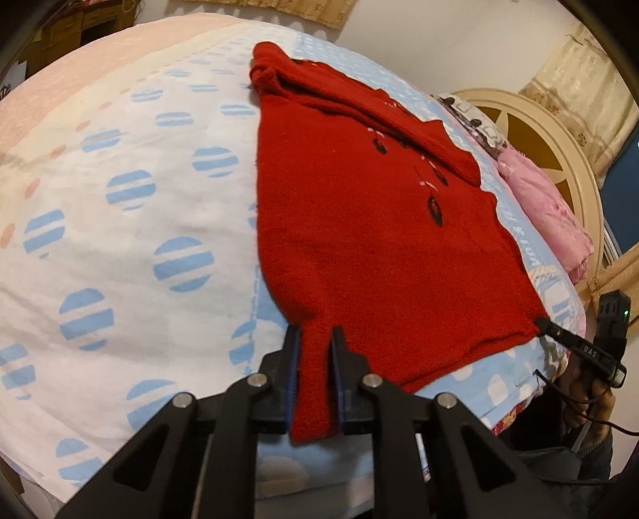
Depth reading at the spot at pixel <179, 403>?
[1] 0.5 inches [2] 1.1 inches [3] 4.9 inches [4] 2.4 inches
4
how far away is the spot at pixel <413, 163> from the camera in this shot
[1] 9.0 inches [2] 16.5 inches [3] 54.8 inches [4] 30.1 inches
1
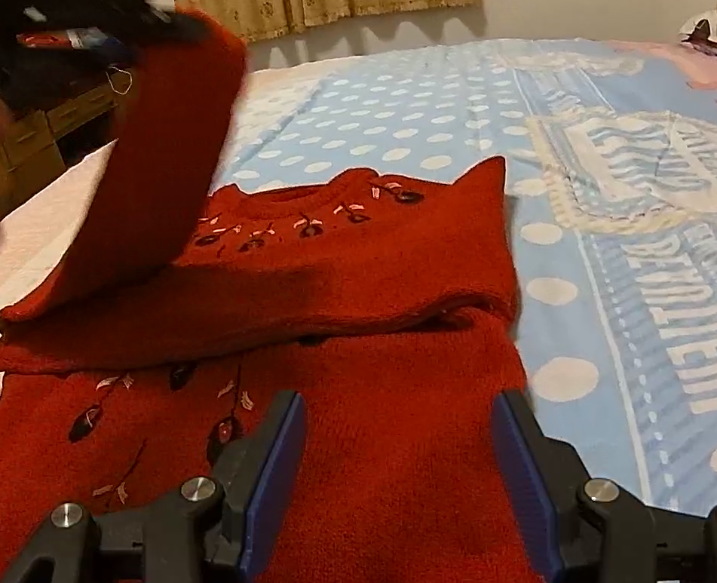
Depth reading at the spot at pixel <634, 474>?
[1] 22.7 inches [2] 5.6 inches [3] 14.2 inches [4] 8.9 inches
2
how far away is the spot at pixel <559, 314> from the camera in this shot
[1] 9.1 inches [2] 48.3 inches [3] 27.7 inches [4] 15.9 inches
1
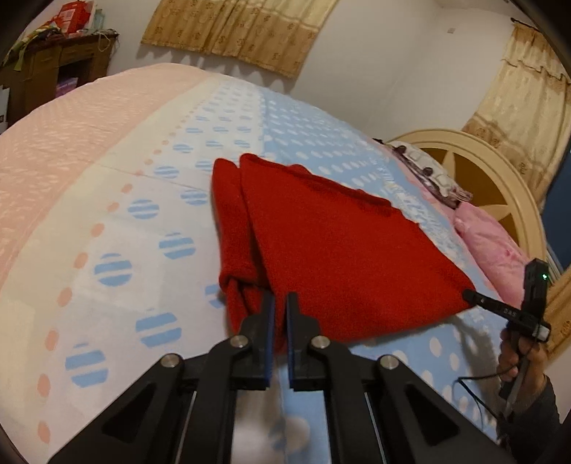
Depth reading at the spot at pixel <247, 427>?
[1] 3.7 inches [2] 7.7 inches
1
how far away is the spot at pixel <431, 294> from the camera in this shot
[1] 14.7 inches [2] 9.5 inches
2
